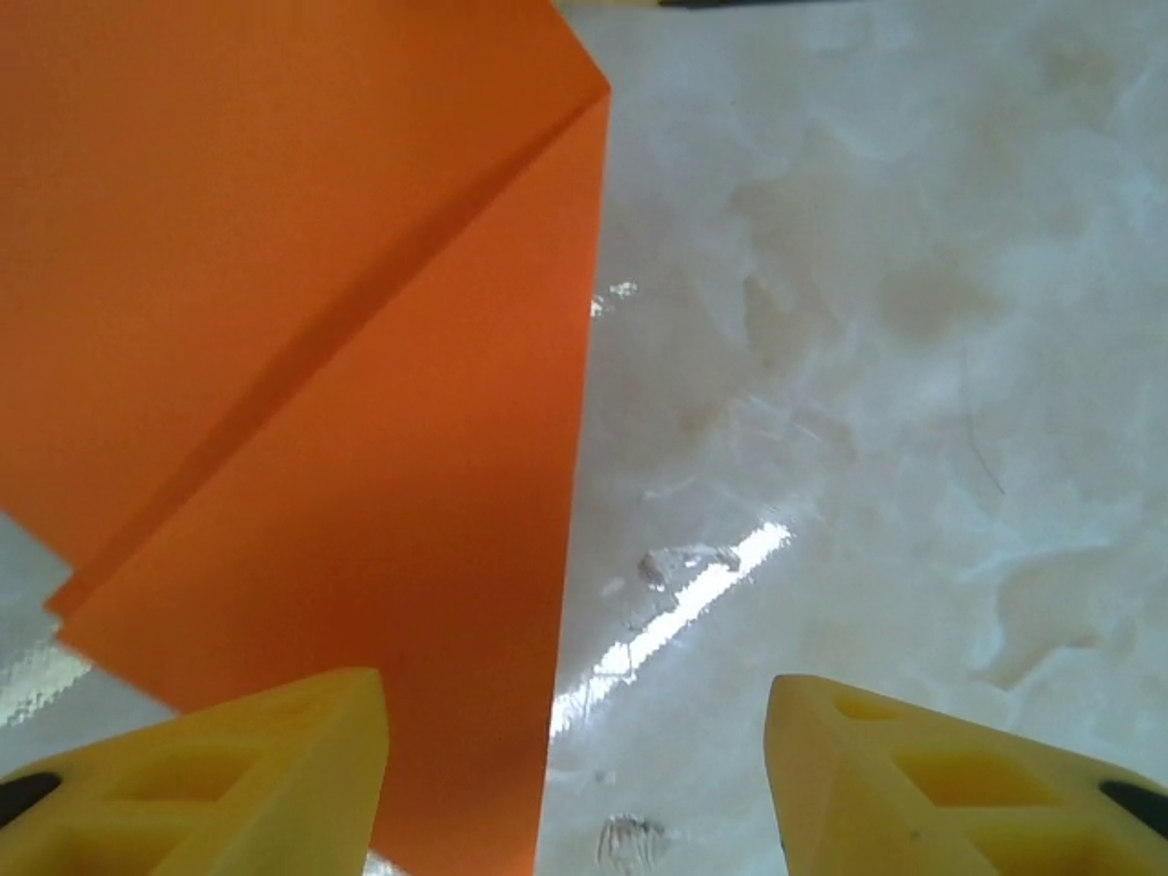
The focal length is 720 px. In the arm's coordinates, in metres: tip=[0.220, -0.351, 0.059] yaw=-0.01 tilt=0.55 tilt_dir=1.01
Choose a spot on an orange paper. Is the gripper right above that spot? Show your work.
Orange paper: at (302, 232)
Where the gripper would land: (506, 626)
Error right in the image ≈ -0.038 m
Error up in the image ≈ 0.071 m
Image right, in the arm's axes = (cos(yaw), sin(yaw)) = (cos(-0.01), sin(-0.01)) = (1.000, -0.010)
Image up, in the arm's axes = (-sin(yaw), cos(yaw)) = (0.010, 1.000)
Move = error right × image right + error up × image up = -0.038 × (1.000, -0.010) + 0.071 × (0.010, 1.000) = (-0.037, 0.071) m
Goal = tip + move = (0.220, -0.351) + (-0.037, 0.071) = (0.183, -0.280) m
Length of the move = √((-0.037)² + 0.071²) = 0.080 m
Lined up (within 0.02 m)? 0.080 ≥ 0.02, so no
